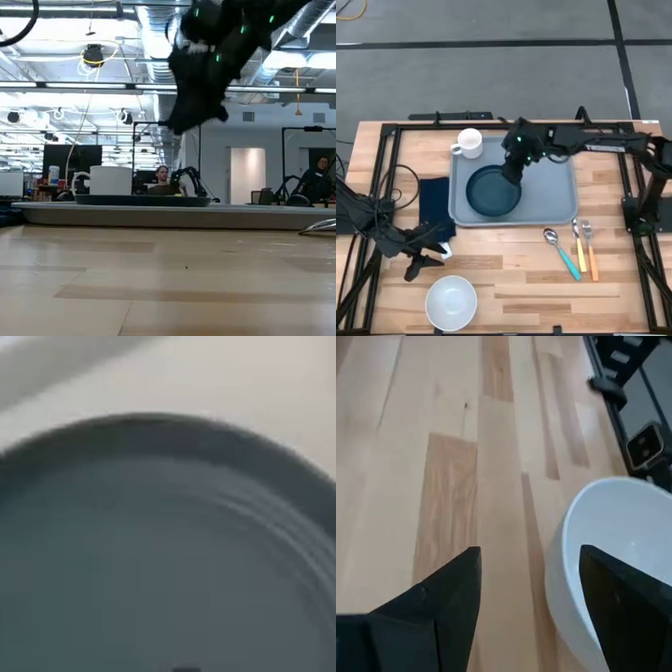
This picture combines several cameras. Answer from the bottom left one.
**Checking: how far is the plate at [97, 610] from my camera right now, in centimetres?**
26.2 centimetres

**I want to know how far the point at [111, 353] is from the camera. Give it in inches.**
12.4 inches

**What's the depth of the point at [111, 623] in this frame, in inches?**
10.2 inches

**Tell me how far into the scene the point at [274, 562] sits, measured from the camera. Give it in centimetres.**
25.6 centimetres

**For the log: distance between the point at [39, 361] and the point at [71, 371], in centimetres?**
1.3 centimetres

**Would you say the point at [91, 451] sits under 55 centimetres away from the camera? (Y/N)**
Y

